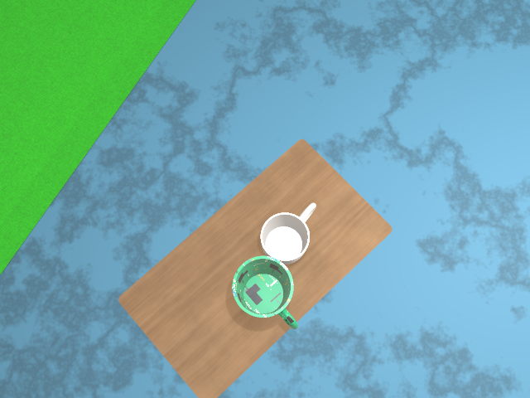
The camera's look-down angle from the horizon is 74°.
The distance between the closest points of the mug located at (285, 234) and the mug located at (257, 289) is 0.007m.
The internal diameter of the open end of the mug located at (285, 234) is 0.073m.
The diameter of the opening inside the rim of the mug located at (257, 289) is 0.082m.
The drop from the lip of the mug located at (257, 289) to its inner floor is 0.107m.
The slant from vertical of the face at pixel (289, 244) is 90°.
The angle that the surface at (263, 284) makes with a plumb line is 90°.
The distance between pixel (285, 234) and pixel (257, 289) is 0.105m.
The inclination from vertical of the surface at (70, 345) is 90°.
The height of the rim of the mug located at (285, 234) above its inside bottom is 0.067m.
